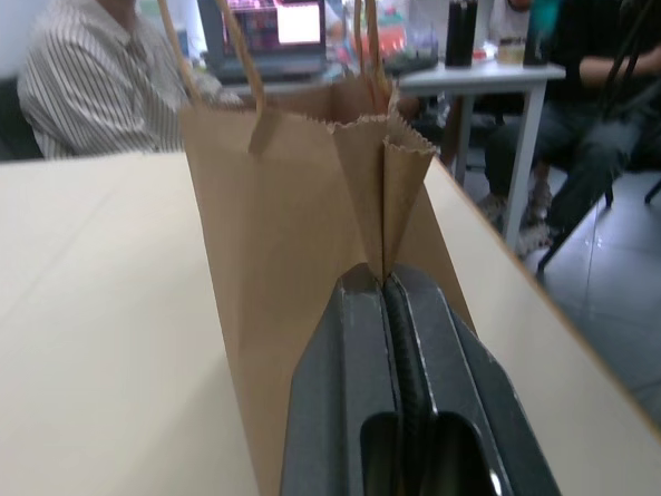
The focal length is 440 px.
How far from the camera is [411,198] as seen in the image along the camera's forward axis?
8.5cm

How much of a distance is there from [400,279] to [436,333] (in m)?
0.015

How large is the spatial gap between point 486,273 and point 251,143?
0.961 feet

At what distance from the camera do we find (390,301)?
0.079m

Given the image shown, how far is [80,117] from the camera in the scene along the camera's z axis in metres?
0.979

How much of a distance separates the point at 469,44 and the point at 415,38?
0.164 metres

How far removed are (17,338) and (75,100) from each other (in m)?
0.803

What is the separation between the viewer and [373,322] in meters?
0.069

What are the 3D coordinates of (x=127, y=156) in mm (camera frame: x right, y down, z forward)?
(-347, -156, 743)

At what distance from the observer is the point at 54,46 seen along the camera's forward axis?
0.911 metres

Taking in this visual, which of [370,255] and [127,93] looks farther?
[127,93]

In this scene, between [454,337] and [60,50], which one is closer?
[454,337]

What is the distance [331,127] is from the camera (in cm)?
9.3

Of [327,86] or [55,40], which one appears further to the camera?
[55,40]

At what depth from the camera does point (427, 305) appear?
7.3 centimetres

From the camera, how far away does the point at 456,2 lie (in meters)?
1.110

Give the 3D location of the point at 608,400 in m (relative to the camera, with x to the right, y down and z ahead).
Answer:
(0.161, 0.089, 0.258)

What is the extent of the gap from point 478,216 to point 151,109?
0.860m

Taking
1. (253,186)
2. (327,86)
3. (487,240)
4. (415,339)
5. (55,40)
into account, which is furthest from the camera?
(55,40)

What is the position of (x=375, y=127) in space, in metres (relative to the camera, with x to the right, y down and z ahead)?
(0.008, -0.023, 0.084)

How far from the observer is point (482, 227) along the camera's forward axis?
443mm

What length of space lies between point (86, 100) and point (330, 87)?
3.110ft

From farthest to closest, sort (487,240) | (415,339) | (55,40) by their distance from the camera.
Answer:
(55,40), (487,240), (415,339)
